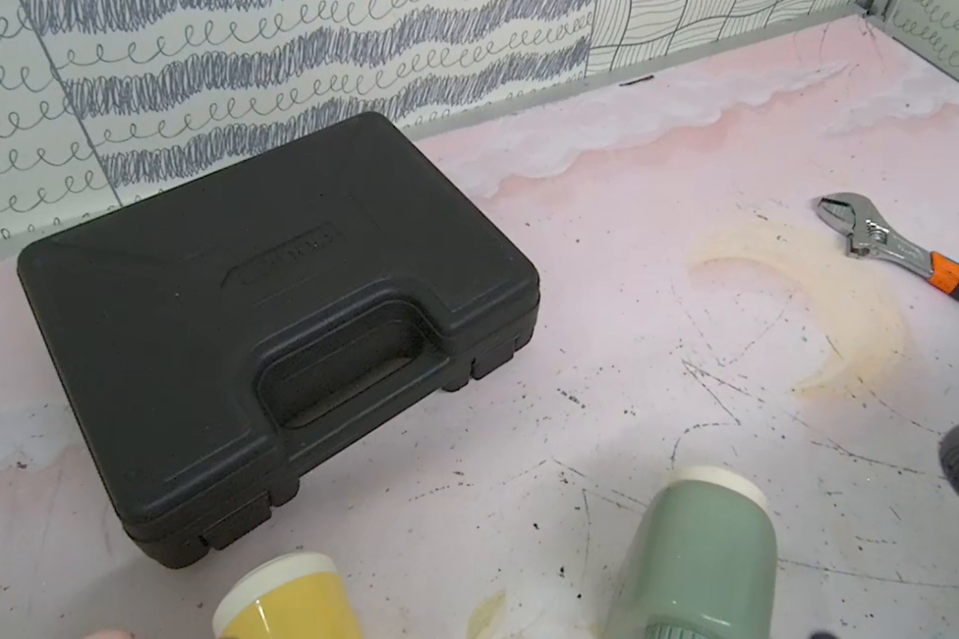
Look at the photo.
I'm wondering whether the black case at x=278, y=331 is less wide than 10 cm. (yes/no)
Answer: no
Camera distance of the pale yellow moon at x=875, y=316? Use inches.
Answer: about 17.9 in
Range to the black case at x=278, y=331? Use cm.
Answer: about 33.4 cm
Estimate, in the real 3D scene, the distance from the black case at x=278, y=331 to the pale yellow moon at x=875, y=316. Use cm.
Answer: about 38.5 cm
